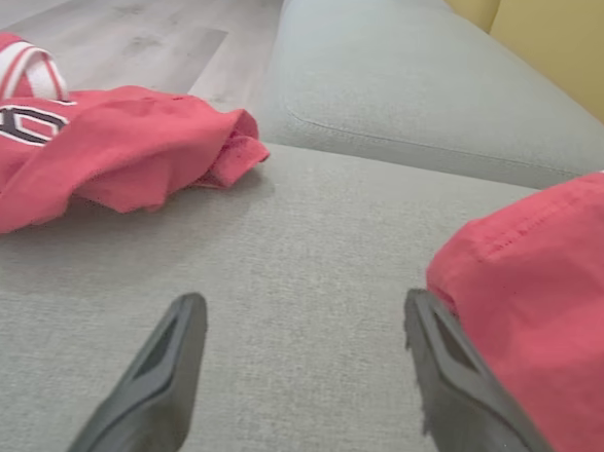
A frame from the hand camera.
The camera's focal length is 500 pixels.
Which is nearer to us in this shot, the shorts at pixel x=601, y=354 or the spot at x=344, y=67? The shorts at pixel x=601, y=354.
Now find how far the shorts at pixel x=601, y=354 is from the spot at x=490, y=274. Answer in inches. Approx. 2.1in.
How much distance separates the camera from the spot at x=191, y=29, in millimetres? Approx. 2273mm.
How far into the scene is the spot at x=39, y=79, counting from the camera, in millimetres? Approx. 317mm.
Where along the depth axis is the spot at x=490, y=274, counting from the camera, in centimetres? Approx. 22.1cm.
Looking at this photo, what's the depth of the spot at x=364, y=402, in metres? Approx. 0.216m.
